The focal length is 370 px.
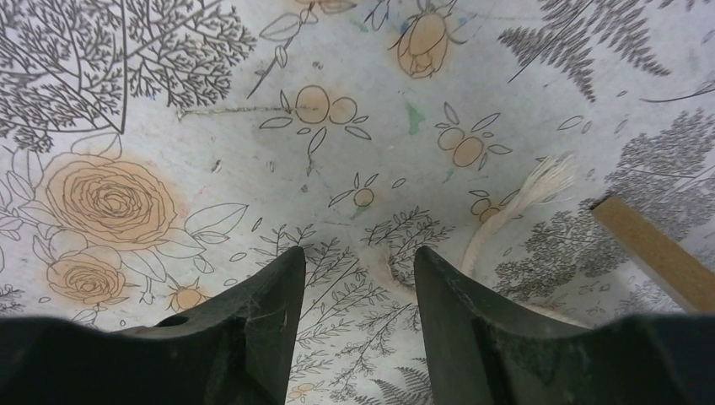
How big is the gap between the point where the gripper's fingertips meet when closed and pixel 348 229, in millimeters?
10

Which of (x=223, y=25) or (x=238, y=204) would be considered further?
(x=238, y=204)

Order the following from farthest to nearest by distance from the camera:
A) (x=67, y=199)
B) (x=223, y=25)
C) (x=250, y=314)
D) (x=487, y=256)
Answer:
(x=487, y=256) > (x=67, y=199) > (x=223, y=25) > (x=250, y=314)

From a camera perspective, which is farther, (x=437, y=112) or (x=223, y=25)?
(x=437, y=112)

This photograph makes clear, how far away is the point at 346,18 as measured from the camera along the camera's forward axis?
104 millimetres

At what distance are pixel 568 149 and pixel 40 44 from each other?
0.579ft

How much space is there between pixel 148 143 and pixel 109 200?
28mm

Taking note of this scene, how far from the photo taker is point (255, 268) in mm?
155

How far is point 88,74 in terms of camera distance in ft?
0.330

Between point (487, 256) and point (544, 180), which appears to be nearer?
point (544, 180)

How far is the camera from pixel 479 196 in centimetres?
15.2

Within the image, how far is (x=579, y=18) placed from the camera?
115 millimetres

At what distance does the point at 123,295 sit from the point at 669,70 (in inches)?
9.06

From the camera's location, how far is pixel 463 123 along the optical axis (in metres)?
0.131

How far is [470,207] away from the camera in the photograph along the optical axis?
0.155 m

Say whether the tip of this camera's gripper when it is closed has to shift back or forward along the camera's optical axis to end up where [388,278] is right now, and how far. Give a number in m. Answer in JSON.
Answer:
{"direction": "forward", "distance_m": 0.023}

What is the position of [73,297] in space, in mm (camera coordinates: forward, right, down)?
(147, -117, 37)

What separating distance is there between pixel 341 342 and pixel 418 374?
0.069 meters

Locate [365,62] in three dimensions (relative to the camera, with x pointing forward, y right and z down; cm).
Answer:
(11.2, 0.1, -4.4)

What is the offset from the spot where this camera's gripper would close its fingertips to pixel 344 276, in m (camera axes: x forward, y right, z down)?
(0.018, -0.007, 0.014)

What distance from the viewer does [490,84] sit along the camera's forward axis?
0.123 m

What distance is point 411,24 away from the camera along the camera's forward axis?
0.353 ft

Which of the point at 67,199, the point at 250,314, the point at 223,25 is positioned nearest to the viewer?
the point at 250,314

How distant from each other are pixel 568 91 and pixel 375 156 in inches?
2.88

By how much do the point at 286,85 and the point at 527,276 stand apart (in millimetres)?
155

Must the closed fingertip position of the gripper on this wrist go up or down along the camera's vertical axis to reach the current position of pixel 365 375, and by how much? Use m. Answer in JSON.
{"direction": "down", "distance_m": 0.085}

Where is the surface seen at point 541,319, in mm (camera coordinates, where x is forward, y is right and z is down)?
(72, 36, 23)
